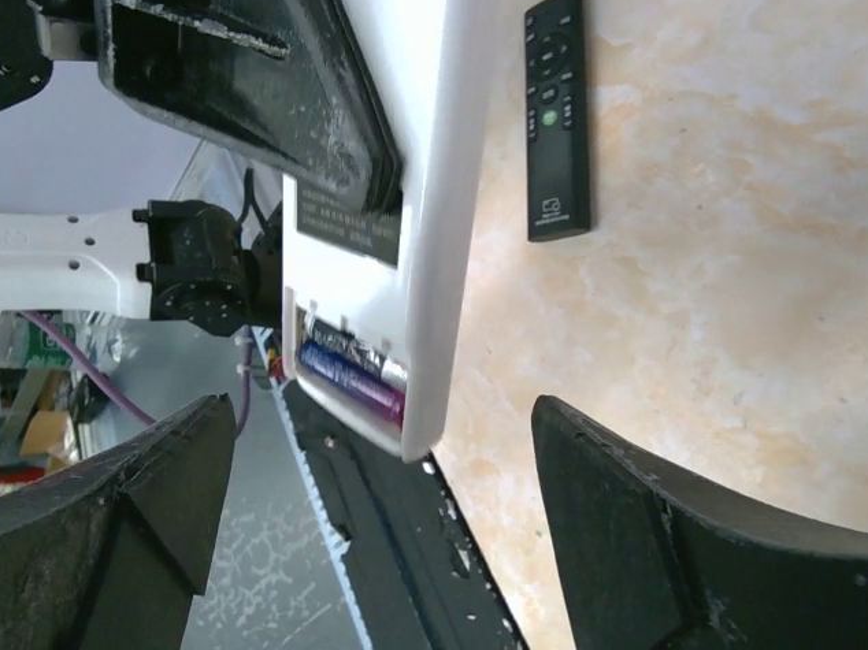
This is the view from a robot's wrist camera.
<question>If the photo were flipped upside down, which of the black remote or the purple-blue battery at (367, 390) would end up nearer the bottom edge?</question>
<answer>the black remote</answer>
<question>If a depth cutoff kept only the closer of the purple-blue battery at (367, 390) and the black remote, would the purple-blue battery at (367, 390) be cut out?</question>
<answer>no</answer>
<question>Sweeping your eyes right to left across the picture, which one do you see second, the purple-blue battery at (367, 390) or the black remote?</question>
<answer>the purple-blue battery</answer>
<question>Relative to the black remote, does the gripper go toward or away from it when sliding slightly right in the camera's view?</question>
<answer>toward</answer>
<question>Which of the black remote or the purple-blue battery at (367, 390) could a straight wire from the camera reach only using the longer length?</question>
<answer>the black remote</answer>
